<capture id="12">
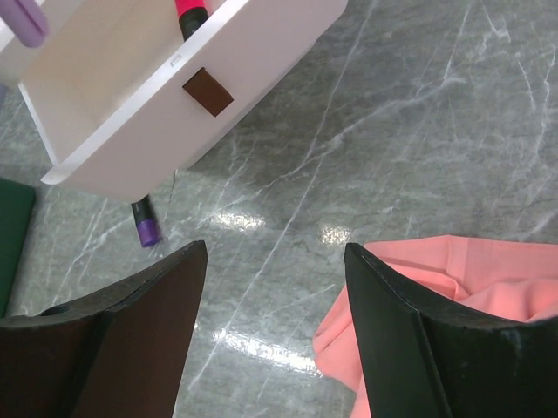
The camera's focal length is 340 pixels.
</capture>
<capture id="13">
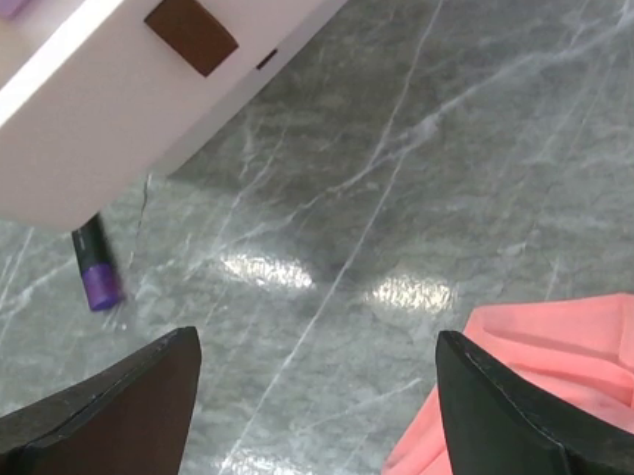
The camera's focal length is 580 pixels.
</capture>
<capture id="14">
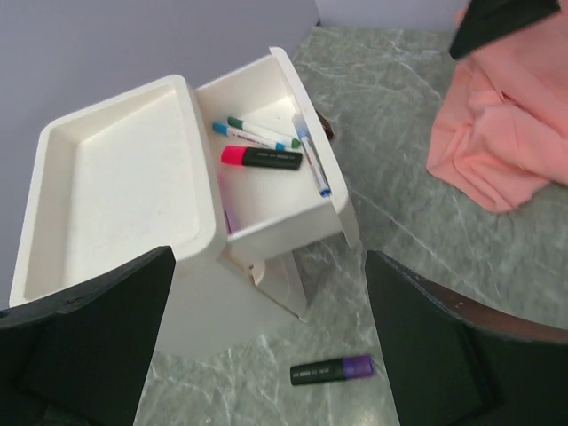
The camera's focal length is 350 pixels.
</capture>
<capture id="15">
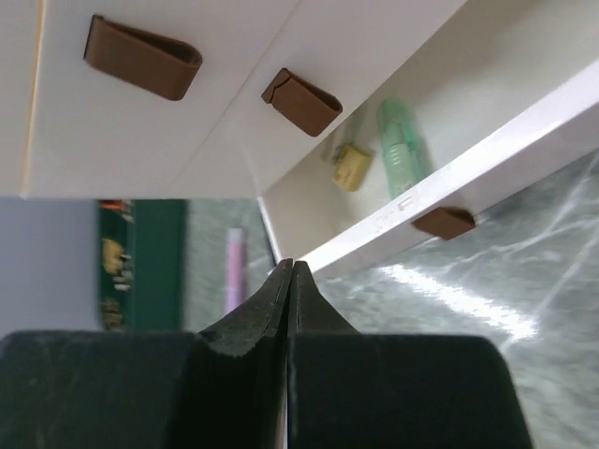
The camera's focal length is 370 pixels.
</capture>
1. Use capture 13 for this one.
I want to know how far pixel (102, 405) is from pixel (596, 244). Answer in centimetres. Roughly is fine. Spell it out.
Thirty-one centimetres.
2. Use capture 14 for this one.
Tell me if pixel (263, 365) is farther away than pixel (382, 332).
Yep.
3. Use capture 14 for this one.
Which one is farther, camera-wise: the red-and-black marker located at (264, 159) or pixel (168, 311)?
The red-and-black marker located at (264, 159).
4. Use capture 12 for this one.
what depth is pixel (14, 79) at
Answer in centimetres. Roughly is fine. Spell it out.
Twenty-eight centimetres.
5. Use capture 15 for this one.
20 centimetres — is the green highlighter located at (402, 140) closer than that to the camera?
Nope.
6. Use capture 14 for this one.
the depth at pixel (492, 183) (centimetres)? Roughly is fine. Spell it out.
Forty-seven centimetres.
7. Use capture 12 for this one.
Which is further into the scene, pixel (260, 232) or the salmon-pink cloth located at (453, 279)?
Pixel (260, 232).
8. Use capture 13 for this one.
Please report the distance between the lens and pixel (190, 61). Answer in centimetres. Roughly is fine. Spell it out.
Twenty-four centimetres.
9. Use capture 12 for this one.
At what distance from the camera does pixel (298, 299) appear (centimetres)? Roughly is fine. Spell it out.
Thirty-nine centimetres.
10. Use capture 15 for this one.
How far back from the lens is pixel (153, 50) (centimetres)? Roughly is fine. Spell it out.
Thirteen centimetres.
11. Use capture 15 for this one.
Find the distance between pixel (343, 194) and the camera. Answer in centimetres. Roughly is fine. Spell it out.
Thirty-three centimetres.
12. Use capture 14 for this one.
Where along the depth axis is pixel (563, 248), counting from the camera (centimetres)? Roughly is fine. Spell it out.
Forty-two centimetres.
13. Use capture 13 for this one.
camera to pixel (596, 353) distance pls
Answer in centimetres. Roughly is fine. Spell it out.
Thirty-one centimetres.
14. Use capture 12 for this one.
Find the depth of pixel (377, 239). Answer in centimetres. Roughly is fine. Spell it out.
Thirty-seven centimetres.
